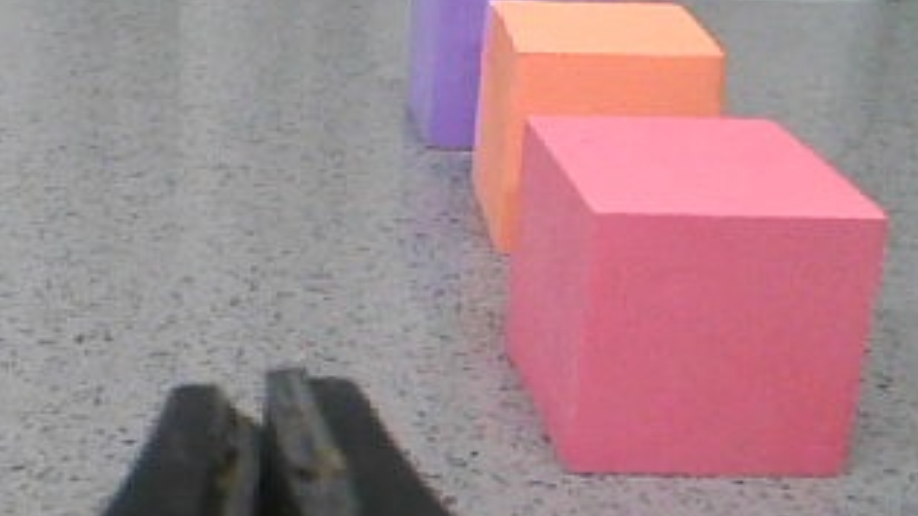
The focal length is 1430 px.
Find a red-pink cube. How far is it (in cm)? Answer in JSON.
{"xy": [697, 260], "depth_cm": 28.8}
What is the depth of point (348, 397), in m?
0.116
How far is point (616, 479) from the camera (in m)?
0.303
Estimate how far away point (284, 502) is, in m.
0.106
